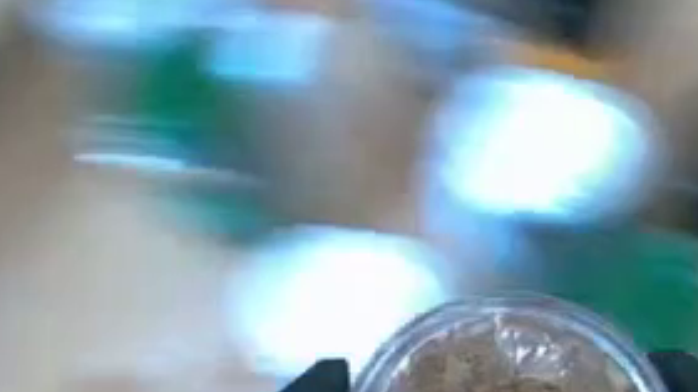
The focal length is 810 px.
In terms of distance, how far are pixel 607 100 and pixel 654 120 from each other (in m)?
0.126

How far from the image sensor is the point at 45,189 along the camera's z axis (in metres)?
0.379

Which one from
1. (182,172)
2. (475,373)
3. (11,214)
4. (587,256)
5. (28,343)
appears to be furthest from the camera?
(11,214)

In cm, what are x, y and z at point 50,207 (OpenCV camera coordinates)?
(-13.3, 0.6, 37.5)

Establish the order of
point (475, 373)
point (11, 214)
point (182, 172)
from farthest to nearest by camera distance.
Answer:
point (11, 214), point (182, 172), point (475, 373)

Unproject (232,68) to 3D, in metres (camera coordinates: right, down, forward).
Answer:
(-0.036, -0.040, 0.261)

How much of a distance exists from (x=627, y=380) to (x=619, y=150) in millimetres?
161

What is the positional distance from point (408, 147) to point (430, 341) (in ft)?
0.913

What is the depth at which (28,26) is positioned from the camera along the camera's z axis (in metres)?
0.384

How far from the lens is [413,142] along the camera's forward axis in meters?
0.363

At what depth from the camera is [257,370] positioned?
13.16 inches

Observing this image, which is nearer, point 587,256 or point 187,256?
point 587,256

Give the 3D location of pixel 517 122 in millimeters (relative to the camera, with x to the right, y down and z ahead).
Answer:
(51, -22, 241)

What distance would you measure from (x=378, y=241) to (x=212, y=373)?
89 millimetres

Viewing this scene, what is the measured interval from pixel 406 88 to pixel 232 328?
13.4cm

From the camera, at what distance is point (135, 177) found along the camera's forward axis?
14.78 inches

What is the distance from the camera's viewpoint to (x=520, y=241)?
0.807ft

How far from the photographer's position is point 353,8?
15.47 inches

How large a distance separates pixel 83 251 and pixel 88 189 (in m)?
0.030

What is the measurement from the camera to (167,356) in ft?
1.122

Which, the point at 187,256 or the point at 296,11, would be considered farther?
the point at 296,11

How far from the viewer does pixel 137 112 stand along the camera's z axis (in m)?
0.261

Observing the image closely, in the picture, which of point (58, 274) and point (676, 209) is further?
point (58, 274)
